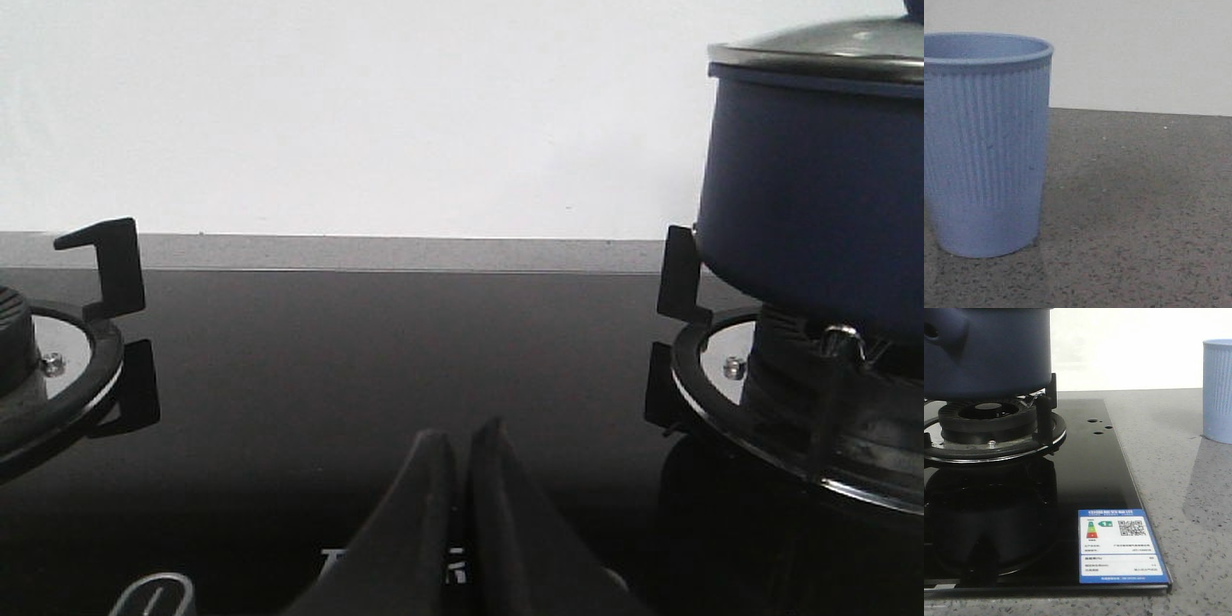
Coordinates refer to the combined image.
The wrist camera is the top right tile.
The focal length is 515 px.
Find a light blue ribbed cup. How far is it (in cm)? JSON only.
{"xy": [971, 143], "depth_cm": 24.2}
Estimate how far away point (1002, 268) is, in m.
0.274
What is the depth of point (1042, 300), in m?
0.250
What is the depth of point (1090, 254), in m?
0.290
